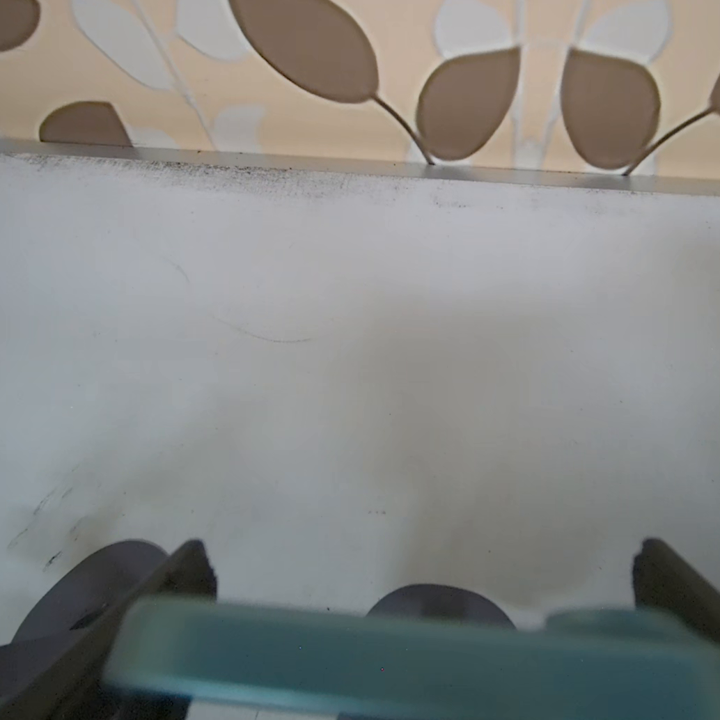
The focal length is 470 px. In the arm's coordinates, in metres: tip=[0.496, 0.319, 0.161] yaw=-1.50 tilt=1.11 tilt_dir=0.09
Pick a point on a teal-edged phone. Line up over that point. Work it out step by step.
Teal-edged phone: pixel (427, 659)
Where the gripper would land: (434, 623)
Gap right in the picture ≈ 0.003 m
Gap up in the picture ≈ -0.015 m
Picture right, in the arm's axes = (cos(yaw), sin(yaw)) = (cos(-1.50), sin(-1.50)) = (0.071, -0.997)
Picture up, in the arm's axes = (-sin(yaw), cos(yaw)) = (0.997, 0.071)
Move = gap right × picture right + gap up × picture up = 0.003 × (0.071, -0.997) + (-0.015) × (0.997, 0.071) = (-0.015, -0.004) m
Target = tip + move = (0.496, 0.319) + (-0.015, -0.004) = (0.481, 0.315) m
Length of the move = √((-0.015)² + (-0.004)²) = 0.016 m
Lined up to begin with (within 0.02 m)? 0.016 < 0.02, so yes
